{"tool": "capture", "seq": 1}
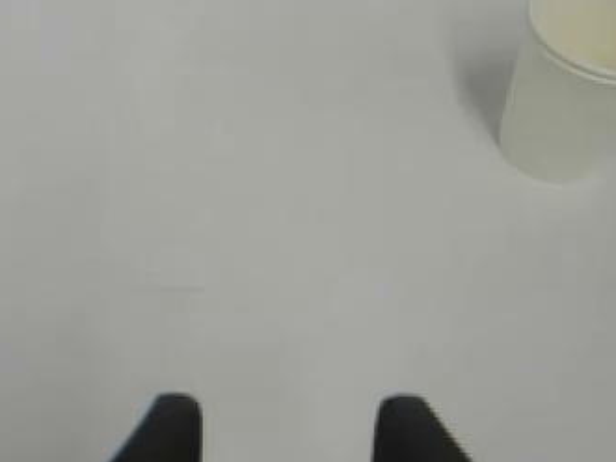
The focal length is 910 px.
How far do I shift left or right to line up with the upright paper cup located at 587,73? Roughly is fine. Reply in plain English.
Best guess: 13 centimeters right.
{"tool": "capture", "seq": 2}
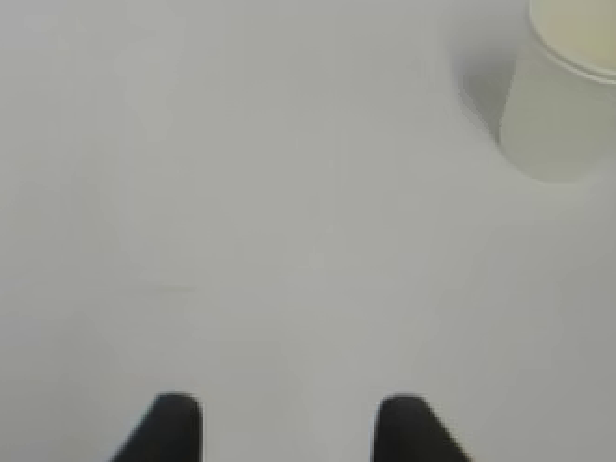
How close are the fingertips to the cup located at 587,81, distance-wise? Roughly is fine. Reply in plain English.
34 centimeters, roughly.
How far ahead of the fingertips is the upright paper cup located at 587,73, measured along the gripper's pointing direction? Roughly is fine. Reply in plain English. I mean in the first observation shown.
Estimated 30 centimeters.
